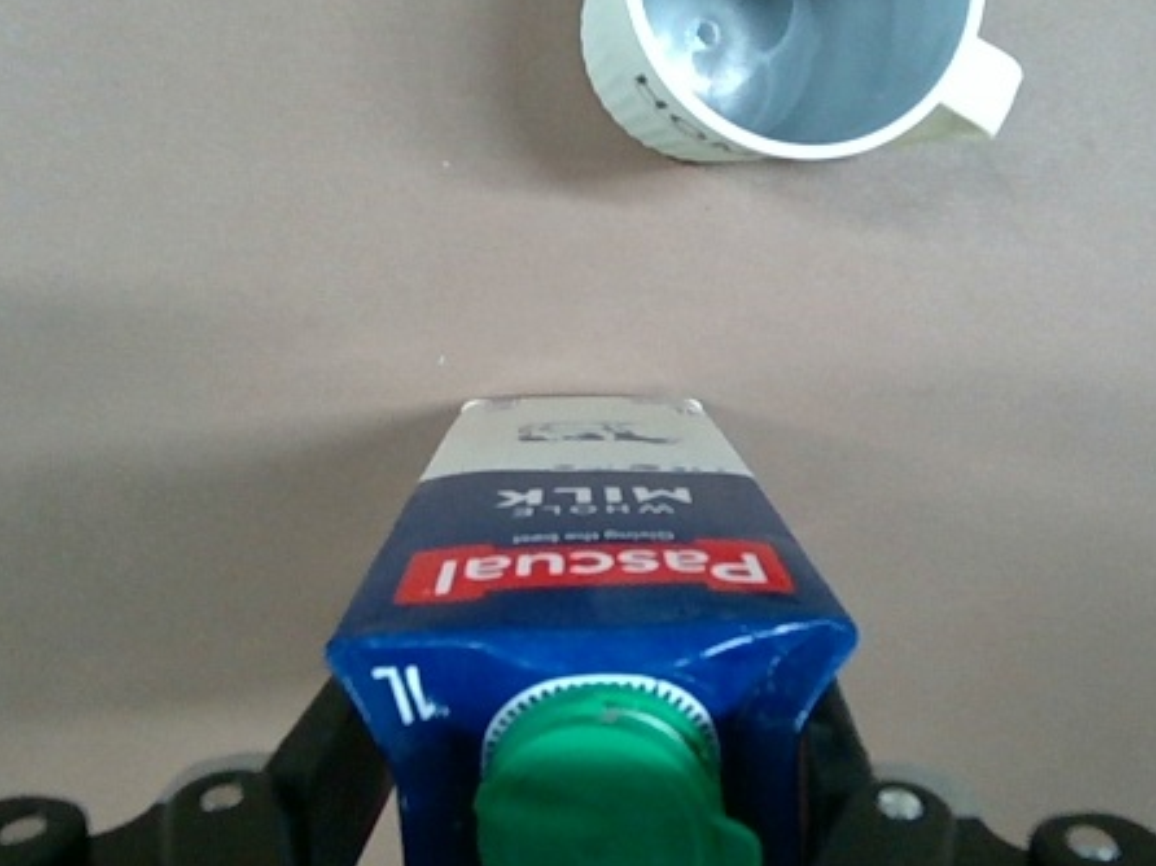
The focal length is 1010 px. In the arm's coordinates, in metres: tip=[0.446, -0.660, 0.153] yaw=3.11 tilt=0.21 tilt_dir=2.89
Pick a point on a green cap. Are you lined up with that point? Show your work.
Green cap: at (602, 820)
Where the gripper would land: (587, 738)
Offset right in the picture ~ -0.006 m
Offset up in the picture ~ 0.017 m (as if seen from straight overhead; perspective puts the point's pixel below the landing spot)
Picture right, in the arm's axes = (cos(yaw), sin(yaw)) = (cos(3.11), sin(3.11)) = (-1.000, 0.032)
Picture up, in the arm's axes = (-sin(yaw), cos(yaw)) = (-0.032, -1.000)
Move = offset right * picture right + offset up * picture up = -0.006 * (-1.000, 0.032) + 0.017 * (-0.032, -1.000) = (0.005, -0.017) m
Target = tip + move = (0.446, -0.660) + (0.005, -0.017) = (0.451, -0.677) m
Length of the move = sqrt(0.005**2 + (-0.017)**2) = 0.018 m
Lined up (within 0.02 m)? 0.018 < 0.02, so yes
